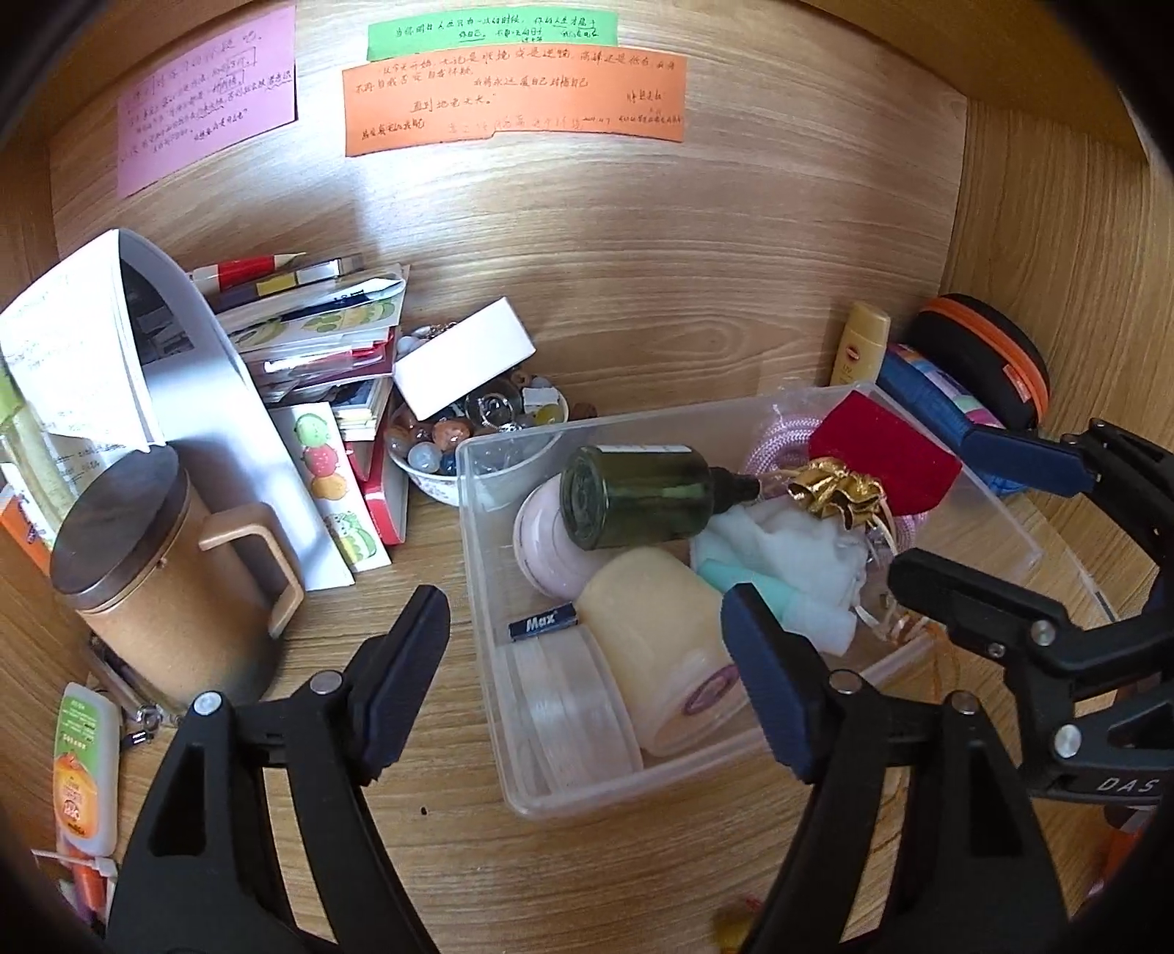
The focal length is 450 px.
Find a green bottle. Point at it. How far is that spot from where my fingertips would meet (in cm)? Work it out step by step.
Where the fingertips would meet: pixel (587, 592), depth ≈ 13.1 cm
Green bottle: pixel (633, 494), depth ≈ 16.6 cm
Forward = object depth - fingertip depth = 16.6 - 13.1 = 3.5 cm
Right of the fingertips ≈ 1.7 cm
Down from the fingertips ≈ -2.7 cm
Straight-line distance = √(forward² + right² + down²) = √(3.5² + 1.7² + (-2.7)²) = 4.7 cm
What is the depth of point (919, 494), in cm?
17.0
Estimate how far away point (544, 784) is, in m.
0.098
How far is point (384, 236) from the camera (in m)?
0.225
